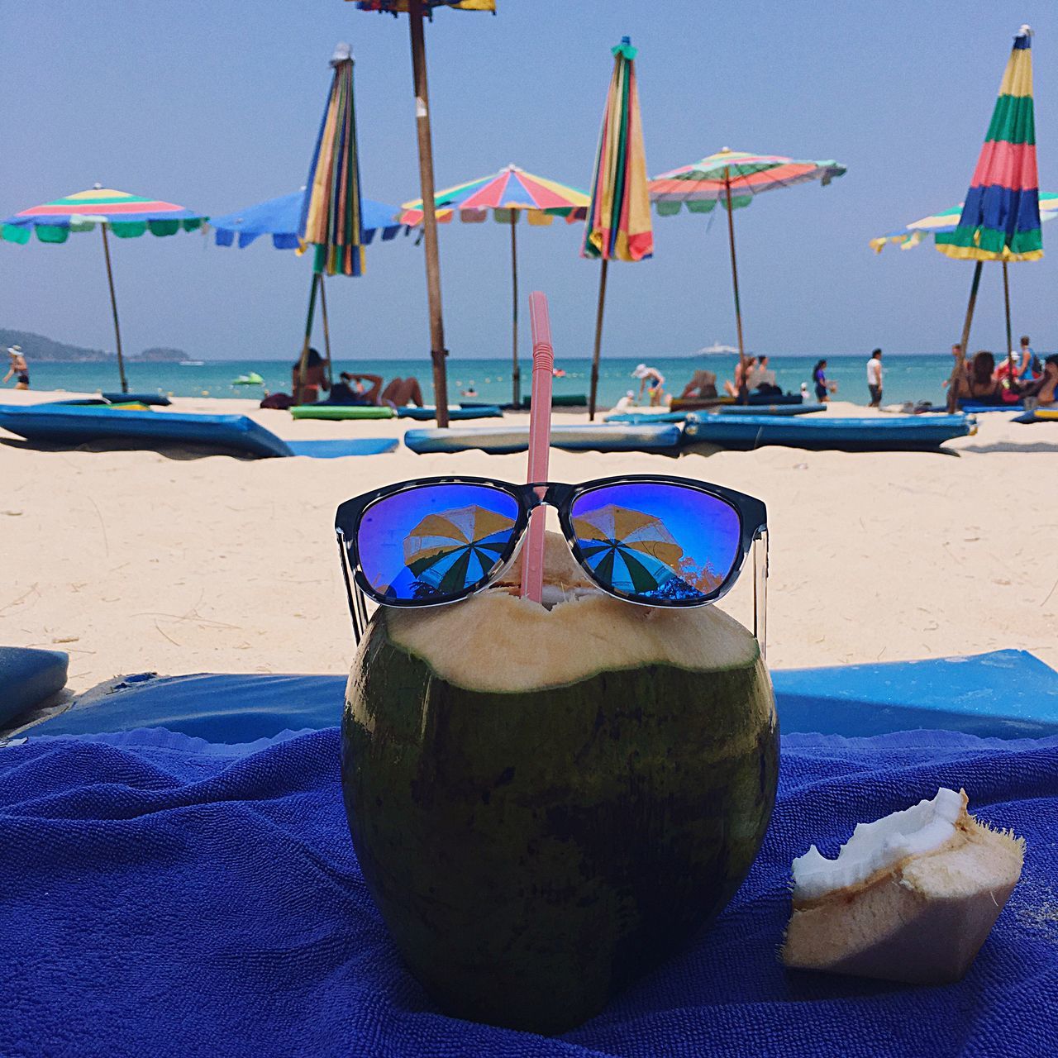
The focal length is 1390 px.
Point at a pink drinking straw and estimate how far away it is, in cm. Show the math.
Position in the image: (539, 445)
Edges: (535, 601), (543, 294)
Apparent span = sqrt((543 - 535)^2 + (601 - 294)^2) = 307 px
True span ≈ 10.5 cm
Depth = focal length * true span / apparent span = 1390 * 10.5 / 307 = 47.5 cm
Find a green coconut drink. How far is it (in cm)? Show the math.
Position in the image: (554, 792)
Edges: (414, 974), (693, 609)
Apparent span = sqrt((693 - 414)^2 + (974 - 609)^2) = 459 px
True span ≈ 15.1 cm
Depth = focal length * true span / apparent span = 1390 * 15.1 / 459 = 45.7 cm
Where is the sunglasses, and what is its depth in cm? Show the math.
Position in the image: (592, 521)
Edges: (337, 540), (766, 537)
Apparent span = sqrt((766 - 337)^2 + (540 - 537)^2) = 429 px
True span ≈ 14.8 cm
Depth = focal length * true span / apparent span = 1390 * 14.8 / 429 = 48.0 cm
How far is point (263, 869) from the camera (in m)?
0.563
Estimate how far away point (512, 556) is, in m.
0.473
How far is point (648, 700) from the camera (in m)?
0.455
